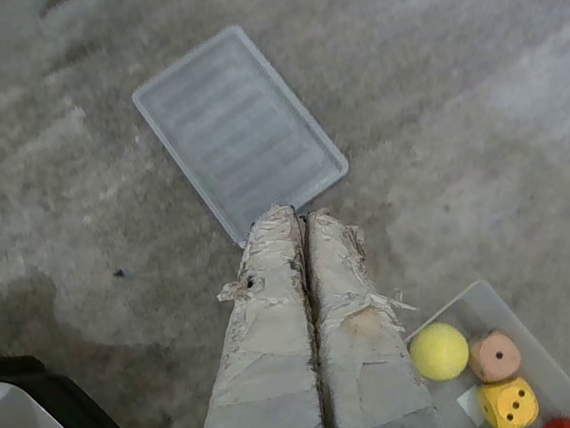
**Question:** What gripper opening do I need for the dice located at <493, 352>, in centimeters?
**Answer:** 5.4 centimeters

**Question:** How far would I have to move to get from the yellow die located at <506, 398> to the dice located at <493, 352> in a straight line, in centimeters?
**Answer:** 5.2 centimeters

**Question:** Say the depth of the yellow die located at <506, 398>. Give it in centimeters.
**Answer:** 52.6 centimeters

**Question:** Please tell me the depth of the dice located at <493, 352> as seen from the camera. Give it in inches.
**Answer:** 21.1 inches

